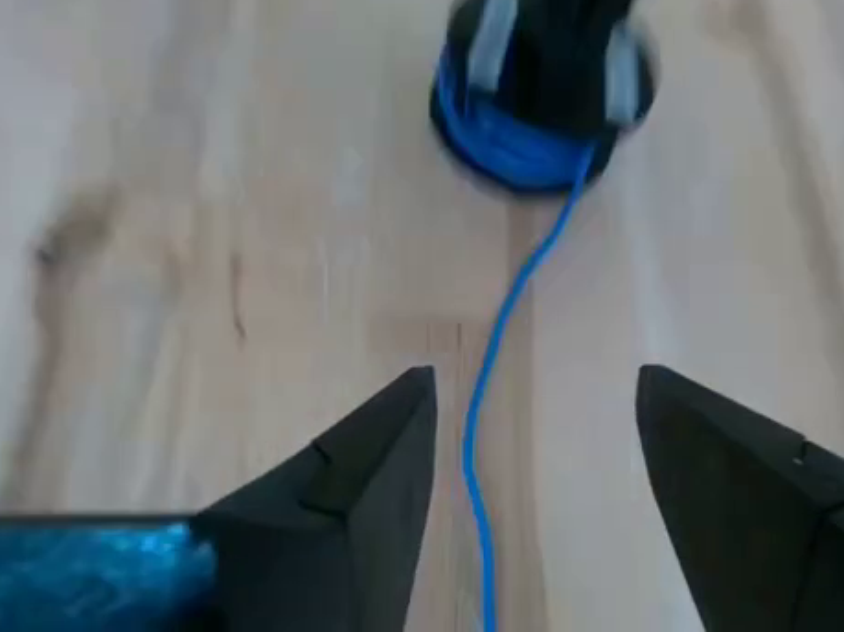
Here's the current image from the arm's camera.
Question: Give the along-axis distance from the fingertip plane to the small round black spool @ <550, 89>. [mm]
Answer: 89 mm

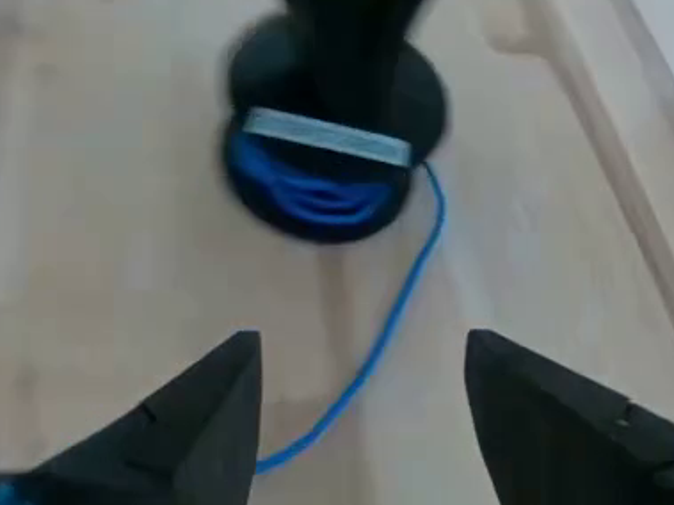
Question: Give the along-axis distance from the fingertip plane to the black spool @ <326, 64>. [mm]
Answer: 66 mm

